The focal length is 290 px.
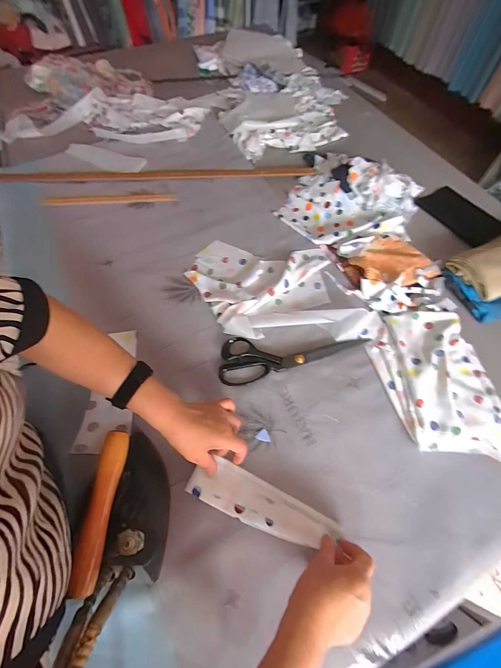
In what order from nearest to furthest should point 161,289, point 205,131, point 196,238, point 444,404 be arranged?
point 444,404 → point 161,289 → point 196,238 → point 205,131

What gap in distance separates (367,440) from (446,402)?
0.16 m

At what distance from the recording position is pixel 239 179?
83.8 centimetres

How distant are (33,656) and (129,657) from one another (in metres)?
0.20

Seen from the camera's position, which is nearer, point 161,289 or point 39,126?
point 161,289

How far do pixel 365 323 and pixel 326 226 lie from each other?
0.33m

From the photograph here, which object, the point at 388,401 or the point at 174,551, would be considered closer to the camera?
the point at 174,551

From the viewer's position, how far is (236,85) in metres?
1.13

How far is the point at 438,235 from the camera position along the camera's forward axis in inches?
31.51

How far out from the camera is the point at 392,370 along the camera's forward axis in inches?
21.44

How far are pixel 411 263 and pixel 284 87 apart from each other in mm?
915

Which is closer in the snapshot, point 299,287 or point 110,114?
point 299,287

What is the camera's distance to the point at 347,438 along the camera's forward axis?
49.3cm

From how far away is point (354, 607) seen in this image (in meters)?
0.33

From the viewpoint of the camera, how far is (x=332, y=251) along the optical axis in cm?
71.5

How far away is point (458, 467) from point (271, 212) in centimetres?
66.7

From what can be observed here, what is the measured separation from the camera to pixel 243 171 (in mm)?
847

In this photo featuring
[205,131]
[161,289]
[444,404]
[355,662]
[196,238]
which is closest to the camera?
[355,662]

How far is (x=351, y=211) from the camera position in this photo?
0.79 m

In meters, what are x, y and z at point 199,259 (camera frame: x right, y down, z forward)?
(-0.120, -0.177, 0.688)

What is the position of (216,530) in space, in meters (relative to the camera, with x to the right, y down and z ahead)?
(-0.051, 0.293, 0.431)

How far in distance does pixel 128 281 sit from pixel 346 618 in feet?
2.19

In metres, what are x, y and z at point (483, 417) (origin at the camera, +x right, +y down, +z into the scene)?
(0.416, 0.149, 0.518)
